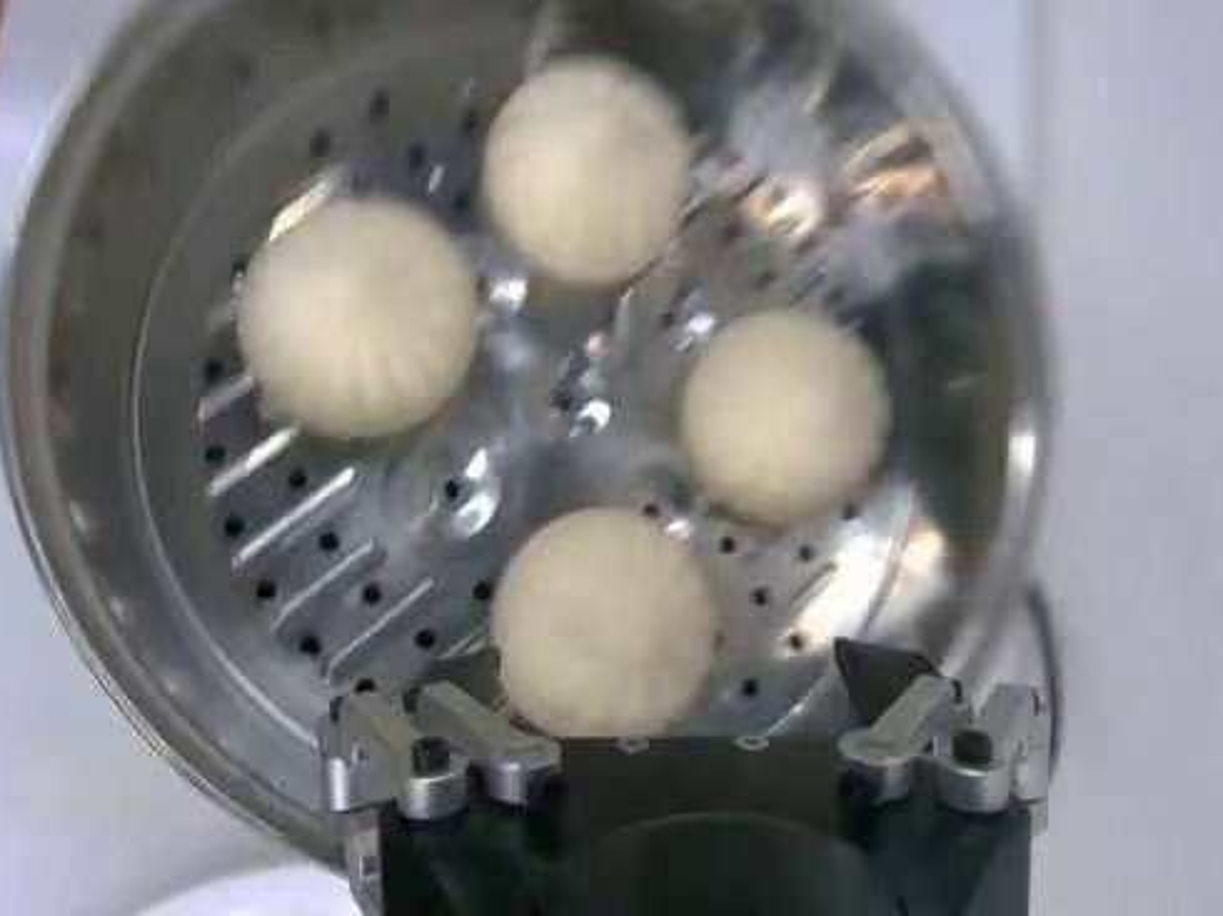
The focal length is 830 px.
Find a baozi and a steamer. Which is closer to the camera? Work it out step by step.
Baozi: at (358, 313), depth ≈ 24.5 cm
Steamer: at (68, 497), depth ≈ 20.3 cm
Depths: 20.3 < 24.5
Answer: steamer
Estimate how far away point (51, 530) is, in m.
0.194
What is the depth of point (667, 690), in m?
0.247
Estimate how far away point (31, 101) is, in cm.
40.7
